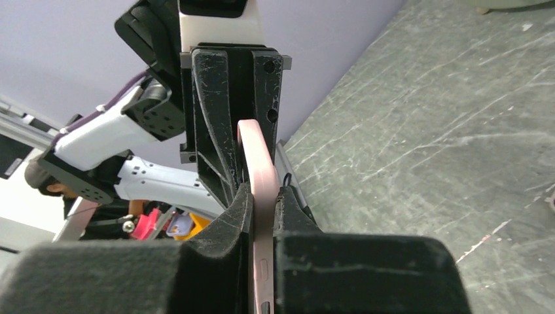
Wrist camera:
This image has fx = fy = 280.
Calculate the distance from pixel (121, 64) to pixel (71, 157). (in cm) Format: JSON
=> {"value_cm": 33.8}
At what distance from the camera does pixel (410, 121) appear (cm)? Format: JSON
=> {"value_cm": 47.0}
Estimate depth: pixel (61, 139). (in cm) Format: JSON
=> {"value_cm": 40.2}
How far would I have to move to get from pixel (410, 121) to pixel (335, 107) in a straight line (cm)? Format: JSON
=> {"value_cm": 22.7}
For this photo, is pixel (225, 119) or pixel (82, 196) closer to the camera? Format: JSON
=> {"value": "pixel (225, 119)"}
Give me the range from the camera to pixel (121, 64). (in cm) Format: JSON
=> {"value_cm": 65.3}
